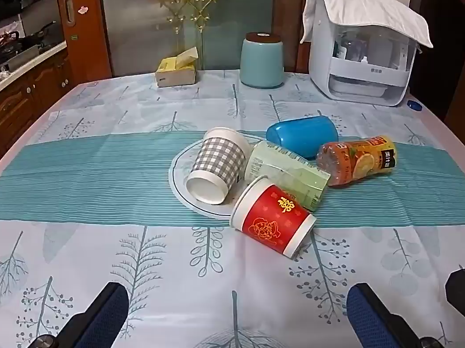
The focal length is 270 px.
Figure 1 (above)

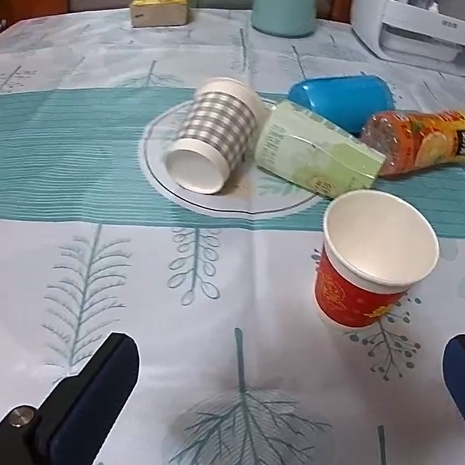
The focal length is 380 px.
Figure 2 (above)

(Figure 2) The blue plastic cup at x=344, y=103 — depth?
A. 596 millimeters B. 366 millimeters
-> B
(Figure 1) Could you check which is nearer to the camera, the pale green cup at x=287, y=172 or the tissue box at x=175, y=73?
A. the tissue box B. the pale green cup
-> B
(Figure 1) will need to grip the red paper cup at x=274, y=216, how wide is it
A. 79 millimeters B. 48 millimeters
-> A
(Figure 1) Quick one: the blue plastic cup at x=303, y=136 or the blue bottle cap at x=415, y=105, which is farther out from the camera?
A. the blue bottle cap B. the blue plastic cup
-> A
